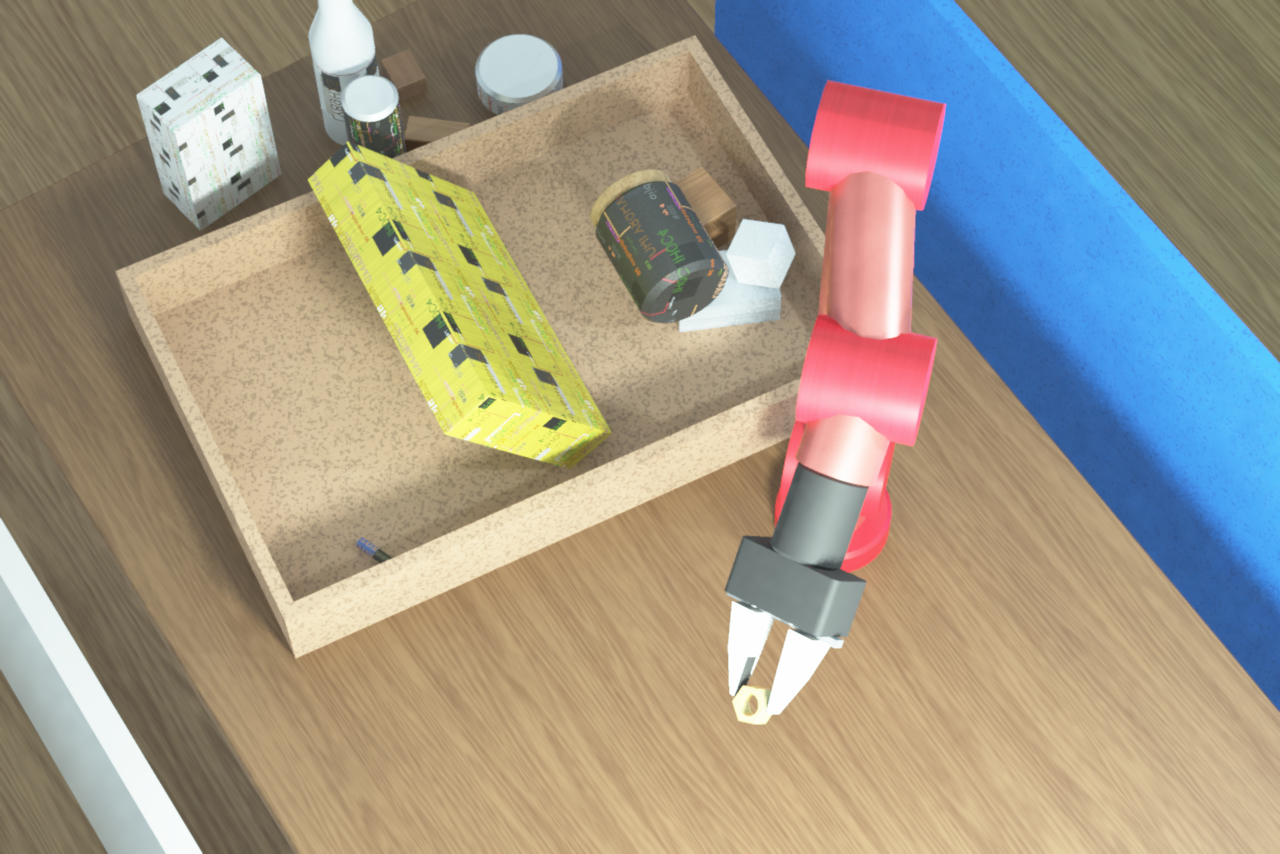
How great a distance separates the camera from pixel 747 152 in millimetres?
2588

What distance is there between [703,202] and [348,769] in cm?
63.2

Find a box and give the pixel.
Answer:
(458, 309)

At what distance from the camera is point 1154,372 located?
2.590 m

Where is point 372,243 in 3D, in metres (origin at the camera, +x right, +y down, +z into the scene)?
(-0.236, -0.162, 2.402)

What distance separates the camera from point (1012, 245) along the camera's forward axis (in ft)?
8.942

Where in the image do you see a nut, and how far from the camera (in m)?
(744, 704), 1.987 m

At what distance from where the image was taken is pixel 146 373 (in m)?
2.539

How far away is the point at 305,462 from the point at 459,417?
0.759 feet

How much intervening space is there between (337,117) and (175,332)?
26.4 centimetres

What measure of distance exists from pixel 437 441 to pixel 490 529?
0.158m

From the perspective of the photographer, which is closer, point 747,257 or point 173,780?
point 747,257

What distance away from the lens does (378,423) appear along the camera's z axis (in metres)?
2.507

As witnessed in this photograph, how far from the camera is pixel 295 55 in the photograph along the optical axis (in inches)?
142.70

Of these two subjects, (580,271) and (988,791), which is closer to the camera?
(988,791)

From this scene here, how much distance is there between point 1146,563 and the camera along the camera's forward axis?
243.1cm

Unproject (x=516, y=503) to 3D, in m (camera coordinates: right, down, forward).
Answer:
(-0.112, 0.069, 2.464)

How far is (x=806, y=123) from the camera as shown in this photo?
9.966 ft

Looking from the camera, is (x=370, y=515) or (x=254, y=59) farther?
(x=254, y=59)
